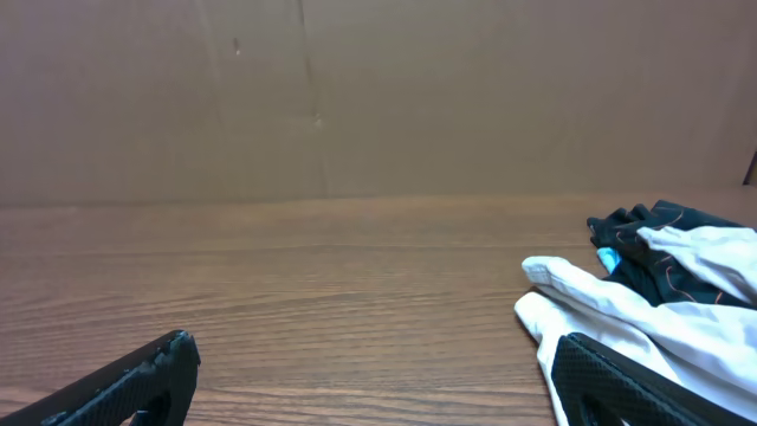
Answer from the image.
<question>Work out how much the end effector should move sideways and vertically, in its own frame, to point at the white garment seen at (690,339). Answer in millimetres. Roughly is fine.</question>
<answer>219 millimetres right, then 120 millimetres down</answer>
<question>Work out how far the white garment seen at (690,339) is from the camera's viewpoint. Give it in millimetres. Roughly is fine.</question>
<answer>266 millimetres</answer>
